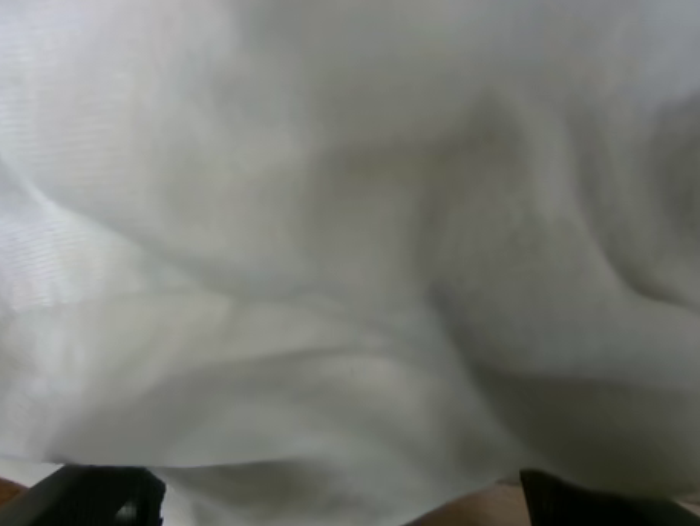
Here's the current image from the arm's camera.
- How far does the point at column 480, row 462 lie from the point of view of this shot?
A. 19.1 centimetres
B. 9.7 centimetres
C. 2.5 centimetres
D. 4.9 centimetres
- B
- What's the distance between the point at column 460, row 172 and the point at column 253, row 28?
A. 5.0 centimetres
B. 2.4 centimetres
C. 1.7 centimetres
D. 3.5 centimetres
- D
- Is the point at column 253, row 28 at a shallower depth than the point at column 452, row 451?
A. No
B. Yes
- B
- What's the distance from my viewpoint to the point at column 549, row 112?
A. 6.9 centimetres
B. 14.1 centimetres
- A
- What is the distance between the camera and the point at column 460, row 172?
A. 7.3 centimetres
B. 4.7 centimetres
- A
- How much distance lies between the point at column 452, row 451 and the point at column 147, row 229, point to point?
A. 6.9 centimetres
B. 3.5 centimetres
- A
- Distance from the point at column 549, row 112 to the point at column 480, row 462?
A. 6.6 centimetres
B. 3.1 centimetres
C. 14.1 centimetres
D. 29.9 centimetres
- A
